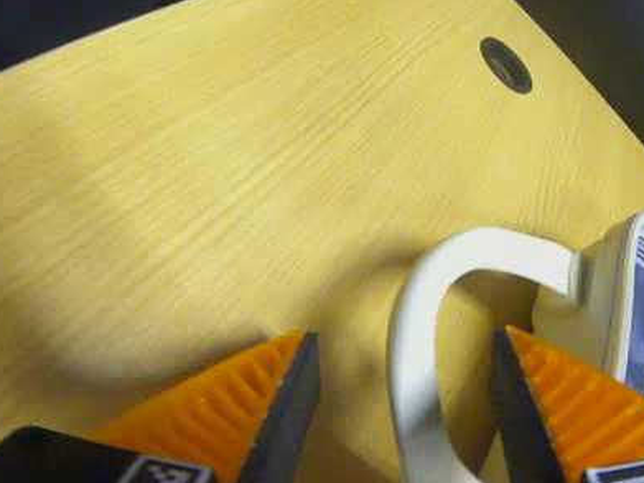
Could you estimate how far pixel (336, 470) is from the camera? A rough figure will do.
15 cm
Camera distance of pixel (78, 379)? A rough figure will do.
12 cm
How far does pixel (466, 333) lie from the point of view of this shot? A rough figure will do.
20 cm
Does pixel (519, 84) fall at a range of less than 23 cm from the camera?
no
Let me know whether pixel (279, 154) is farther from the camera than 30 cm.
no
